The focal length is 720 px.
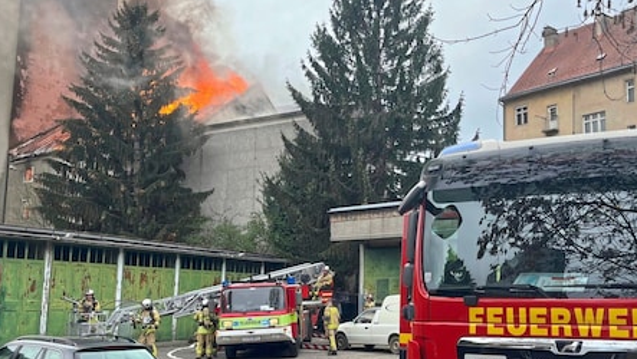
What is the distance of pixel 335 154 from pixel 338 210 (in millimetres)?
6883

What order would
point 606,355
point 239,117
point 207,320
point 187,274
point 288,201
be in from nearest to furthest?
point 606,355, point 207,320, point 187,274, point 288,201, point 239,117

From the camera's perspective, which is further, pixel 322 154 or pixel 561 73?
pixel 561 73

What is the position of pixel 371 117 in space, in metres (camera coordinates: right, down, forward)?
(2.56, -3.00, 34.40)

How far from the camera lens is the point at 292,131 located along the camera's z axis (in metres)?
37.6

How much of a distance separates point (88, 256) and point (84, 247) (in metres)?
0.32

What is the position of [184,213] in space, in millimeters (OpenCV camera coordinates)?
(-6585, 1675, 36074)

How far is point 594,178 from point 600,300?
93cm

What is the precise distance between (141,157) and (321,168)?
9398 mm

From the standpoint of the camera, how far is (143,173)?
36.2 m

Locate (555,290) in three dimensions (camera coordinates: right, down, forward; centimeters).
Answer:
(164, 77, 486)

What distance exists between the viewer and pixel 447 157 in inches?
233

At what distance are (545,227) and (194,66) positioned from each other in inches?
1399

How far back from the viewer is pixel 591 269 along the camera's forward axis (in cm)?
483

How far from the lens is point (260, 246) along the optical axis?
3540cm

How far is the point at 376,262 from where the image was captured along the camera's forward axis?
28292 mm

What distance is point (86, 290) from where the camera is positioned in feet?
76.7

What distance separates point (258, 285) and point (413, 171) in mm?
15288

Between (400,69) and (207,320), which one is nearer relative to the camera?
(207,320)

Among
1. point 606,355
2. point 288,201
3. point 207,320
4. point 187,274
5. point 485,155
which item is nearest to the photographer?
point 606,355

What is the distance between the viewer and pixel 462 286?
17.4 feet

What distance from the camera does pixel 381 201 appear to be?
33214mm

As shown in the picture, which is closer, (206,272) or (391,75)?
(206,272)
